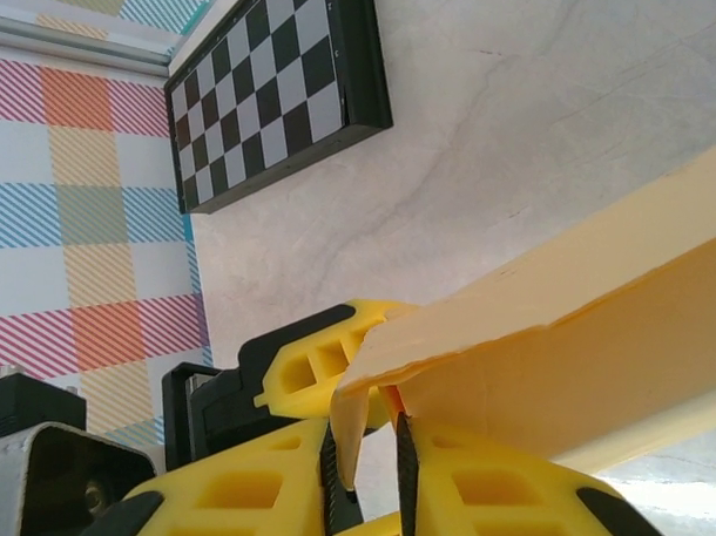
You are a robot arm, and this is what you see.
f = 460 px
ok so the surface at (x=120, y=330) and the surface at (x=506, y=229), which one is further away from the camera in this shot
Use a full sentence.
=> Comparing how far the surface at (x=120, y=330) and the surface at (x=506, y=229) are from the camera, the farther is the surface at (x=120, y=330).
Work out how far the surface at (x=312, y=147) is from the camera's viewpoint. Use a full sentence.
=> The distance between the lens and the surface at (x=312, y=147) is 410 mm.
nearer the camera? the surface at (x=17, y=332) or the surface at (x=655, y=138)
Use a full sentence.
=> Checking the surface at (x=17, y=332) against the surface at (x=655, y=138), the one with less depth is the surface at (x=655, y=138).
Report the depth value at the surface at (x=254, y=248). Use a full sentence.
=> From the viewpoint of this photo, the surface at (x=254, y=248) is 565 mm away.
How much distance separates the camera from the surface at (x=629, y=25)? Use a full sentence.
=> Relative to the camera, the surface at (x=629, y=25) sits at a depth of 255 mm.
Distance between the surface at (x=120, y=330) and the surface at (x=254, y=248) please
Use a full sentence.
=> Going straight from the surface at (x=120, y=330) to the surface at (x=254, y=248) covers 261 mm.
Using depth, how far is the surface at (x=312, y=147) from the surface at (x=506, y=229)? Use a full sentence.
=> Going straight from the surface at (x=312, y=147) to the surface at (x=506, y=229) covers 188 mm.
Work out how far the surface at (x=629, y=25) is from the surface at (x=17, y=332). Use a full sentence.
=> The estimated distance from the surface at (x=17, y=332) to the surface at (x=629, y=25) is 702 mm.
